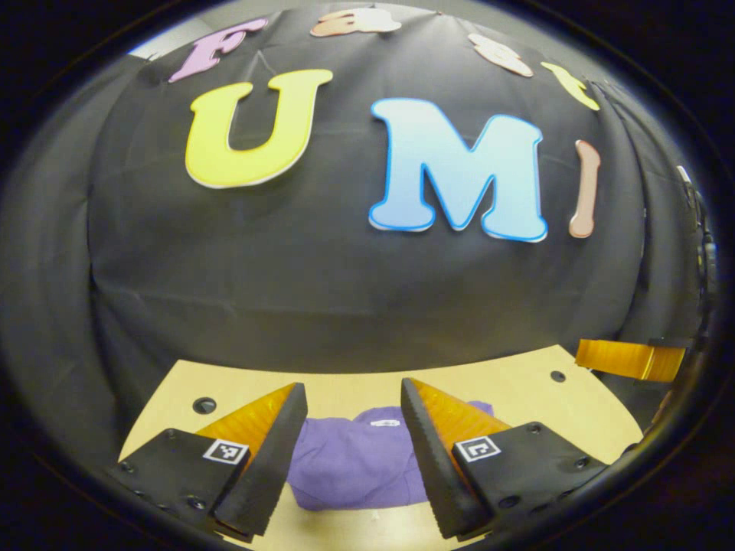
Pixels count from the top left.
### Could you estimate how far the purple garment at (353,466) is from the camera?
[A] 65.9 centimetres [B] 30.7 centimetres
[B]

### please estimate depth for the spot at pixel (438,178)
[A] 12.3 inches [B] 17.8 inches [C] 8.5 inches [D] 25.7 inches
[B]

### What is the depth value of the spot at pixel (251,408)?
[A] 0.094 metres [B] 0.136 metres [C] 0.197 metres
[A]

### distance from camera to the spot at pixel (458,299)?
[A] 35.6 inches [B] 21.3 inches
[B]

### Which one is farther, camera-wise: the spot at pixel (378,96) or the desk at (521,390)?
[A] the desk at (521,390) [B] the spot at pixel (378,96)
[A]

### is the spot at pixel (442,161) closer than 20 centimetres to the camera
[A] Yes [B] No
[B]

